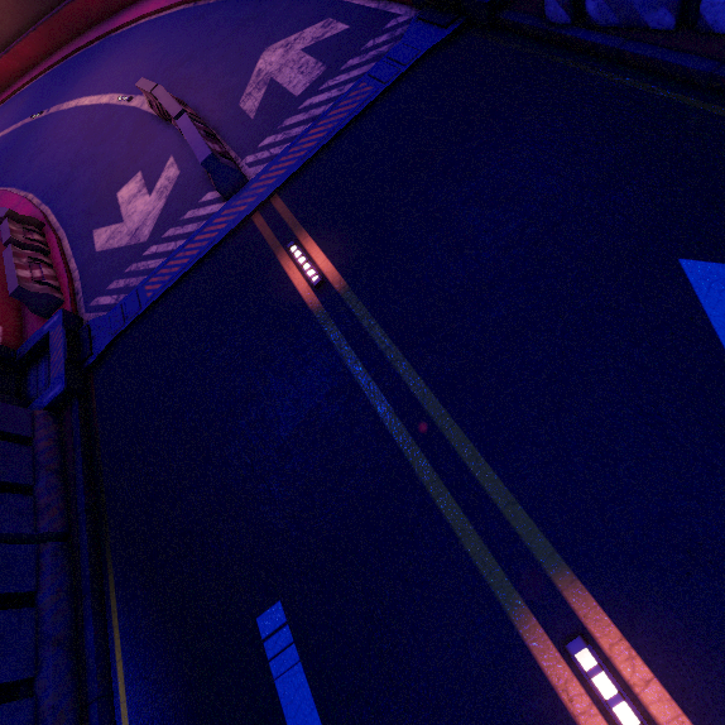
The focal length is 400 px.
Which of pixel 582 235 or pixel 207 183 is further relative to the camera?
pixel 207 183

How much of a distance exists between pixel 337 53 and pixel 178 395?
314 inches

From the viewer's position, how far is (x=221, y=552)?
505cm

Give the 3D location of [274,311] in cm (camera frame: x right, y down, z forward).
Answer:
(-136, -80, 638)

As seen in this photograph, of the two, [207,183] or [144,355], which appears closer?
[144,355]

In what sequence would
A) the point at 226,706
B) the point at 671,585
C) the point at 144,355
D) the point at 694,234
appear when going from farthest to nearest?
the point at 144,355 → the point at 226,706 → the point at 694,234 → the point at 671,585

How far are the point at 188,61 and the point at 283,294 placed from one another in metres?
11.8

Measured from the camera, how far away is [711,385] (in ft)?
11.0

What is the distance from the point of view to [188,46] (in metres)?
13.9

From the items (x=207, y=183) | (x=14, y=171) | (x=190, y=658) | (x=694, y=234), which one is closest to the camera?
(x=694, y=234)

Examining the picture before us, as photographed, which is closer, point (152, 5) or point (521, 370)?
point (521, 370)

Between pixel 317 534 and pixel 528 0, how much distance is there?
8.35 m

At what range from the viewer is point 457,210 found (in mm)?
5439

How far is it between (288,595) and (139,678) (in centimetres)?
225

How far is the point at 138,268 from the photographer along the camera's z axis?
9090mm

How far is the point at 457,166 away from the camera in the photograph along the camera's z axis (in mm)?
5767

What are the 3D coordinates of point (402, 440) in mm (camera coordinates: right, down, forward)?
(456, 867, 4499)

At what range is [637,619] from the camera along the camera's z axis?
301 cm

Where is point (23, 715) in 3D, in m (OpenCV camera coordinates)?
(-3.66, 3.82, 4.54)

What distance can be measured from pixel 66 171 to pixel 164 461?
13.8m

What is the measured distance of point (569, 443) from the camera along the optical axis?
145 inches

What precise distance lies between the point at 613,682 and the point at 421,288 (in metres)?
4.17

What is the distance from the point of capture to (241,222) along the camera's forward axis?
7792mm
